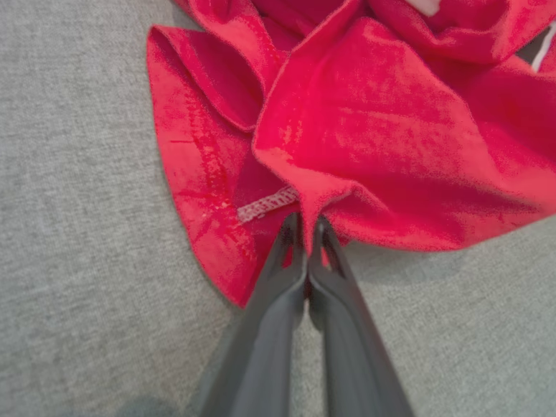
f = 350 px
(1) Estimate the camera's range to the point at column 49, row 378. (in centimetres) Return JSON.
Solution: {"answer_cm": 8.1}
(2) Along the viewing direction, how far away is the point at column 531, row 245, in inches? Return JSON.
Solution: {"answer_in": 6.6}
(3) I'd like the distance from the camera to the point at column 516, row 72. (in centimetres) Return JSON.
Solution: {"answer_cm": 10.7}
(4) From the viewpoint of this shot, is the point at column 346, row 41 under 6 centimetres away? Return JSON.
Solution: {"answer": false}
